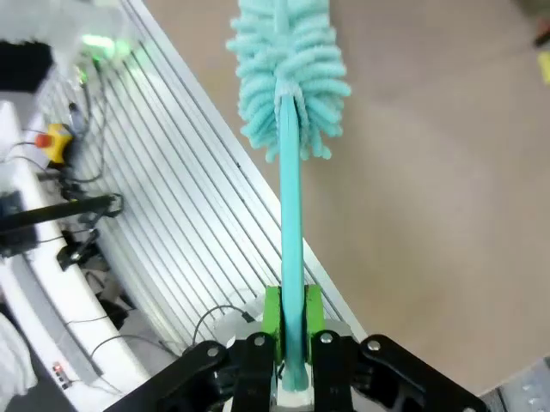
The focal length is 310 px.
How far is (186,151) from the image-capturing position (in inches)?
22.37

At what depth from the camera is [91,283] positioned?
2.086 feet

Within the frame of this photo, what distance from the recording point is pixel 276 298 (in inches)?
5.18

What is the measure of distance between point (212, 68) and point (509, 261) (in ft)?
1.499

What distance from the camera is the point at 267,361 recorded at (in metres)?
0.094

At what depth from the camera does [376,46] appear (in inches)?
12.24

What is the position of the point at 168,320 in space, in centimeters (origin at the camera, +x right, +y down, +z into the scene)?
(-24.6, 25.2, 66.9)

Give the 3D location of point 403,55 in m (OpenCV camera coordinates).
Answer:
(0.149, -0.182, 0.304)

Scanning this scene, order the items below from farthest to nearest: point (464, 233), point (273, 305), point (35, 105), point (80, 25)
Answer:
point (35, 105), point (80, 25), point (464, 233), point (273, 305)

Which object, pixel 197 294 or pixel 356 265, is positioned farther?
pixel 197 294

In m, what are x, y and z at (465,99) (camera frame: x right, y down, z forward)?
(0.219, -0.130, 0.291)

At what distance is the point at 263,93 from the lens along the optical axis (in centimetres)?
15.4

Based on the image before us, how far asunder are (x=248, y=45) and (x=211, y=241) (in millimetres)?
467

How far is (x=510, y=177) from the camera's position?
11.37 inches

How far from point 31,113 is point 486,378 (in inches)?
51.30

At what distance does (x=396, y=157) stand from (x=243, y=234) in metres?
0.321

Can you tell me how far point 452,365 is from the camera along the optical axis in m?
0.349

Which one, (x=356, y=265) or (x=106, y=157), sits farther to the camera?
(x=106, y=157)

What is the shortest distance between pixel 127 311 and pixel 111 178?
1.077 ft

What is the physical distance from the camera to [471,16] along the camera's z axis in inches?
10.38

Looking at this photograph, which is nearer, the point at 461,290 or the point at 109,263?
the point at 461,290

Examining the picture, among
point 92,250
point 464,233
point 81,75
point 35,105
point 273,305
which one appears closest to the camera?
point 273,305

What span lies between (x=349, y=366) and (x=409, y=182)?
285 mm
